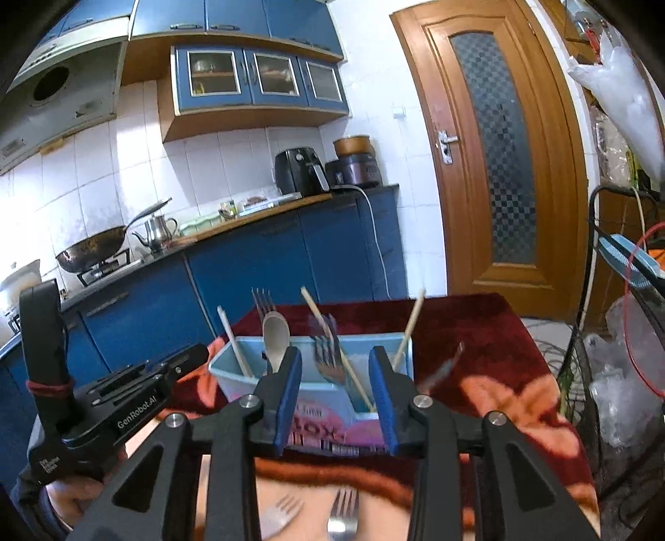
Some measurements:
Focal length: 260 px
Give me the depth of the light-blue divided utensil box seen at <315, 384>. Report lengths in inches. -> roughly 7.2 inches
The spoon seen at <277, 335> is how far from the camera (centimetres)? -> roughly 23.9 centimetres
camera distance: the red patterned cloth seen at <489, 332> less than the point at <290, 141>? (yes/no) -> yes
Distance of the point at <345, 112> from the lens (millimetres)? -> roughly 1338 millimetres
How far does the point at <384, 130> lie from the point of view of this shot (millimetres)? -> roughly 1302 millimetres
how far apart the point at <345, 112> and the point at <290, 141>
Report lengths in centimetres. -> roughly 39.8 centimetres
